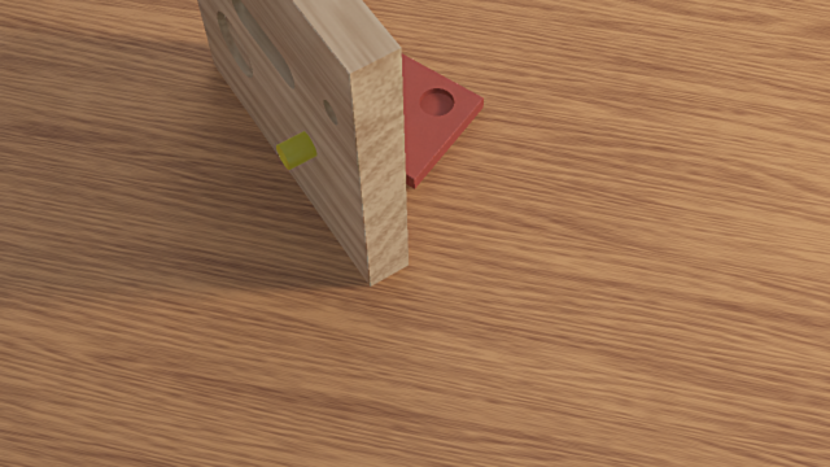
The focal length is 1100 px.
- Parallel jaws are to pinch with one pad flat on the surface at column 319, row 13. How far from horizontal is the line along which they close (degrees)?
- 90 degrees
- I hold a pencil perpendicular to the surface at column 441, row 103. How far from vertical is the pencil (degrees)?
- 1 degree
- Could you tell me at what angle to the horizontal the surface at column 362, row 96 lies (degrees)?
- 90 degrees
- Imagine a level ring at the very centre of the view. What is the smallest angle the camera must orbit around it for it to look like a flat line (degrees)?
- 59 degrees
